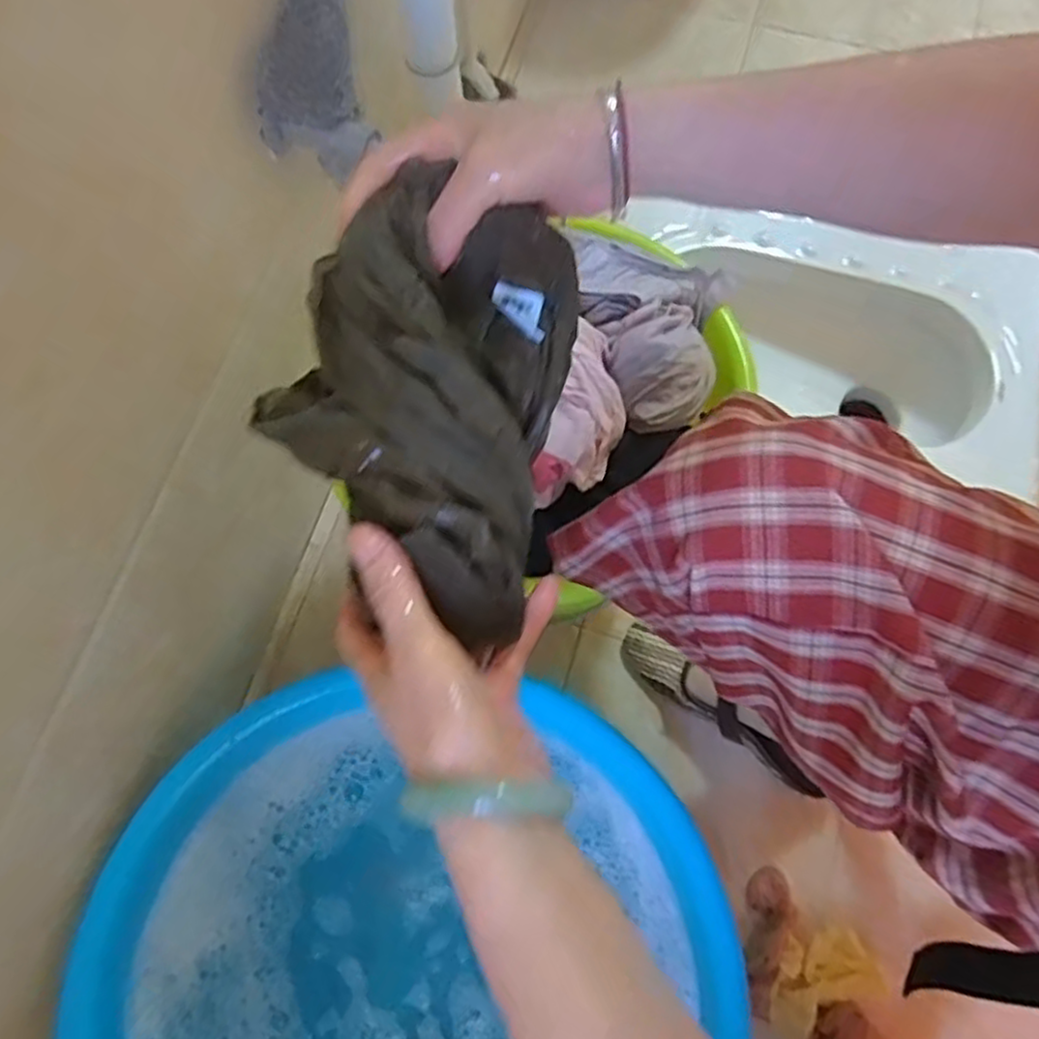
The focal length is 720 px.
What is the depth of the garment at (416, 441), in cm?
34.4
